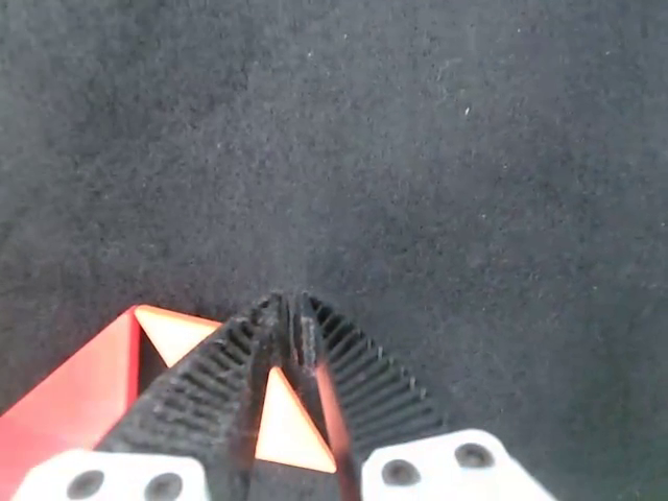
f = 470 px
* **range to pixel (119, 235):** 13.8 centimeters
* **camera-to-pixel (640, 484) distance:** 15.3 centimeters
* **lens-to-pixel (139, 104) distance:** 13.4 centimeters
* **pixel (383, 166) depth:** 13.9 centimeters
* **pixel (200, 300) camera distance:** 14.0 centimeters
